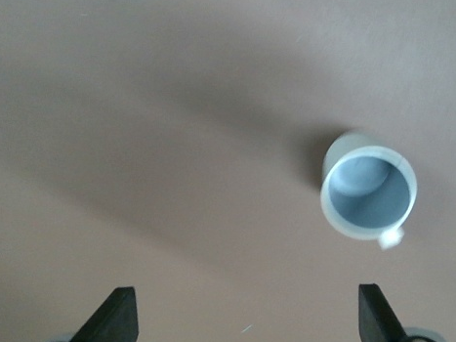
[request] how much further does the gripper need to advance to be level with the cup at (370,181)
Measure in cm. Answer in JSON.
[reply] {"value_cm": 25.5}
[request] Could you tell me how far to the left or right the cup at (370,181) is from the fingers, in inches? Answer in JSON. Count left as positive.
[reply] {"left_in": -4.7}
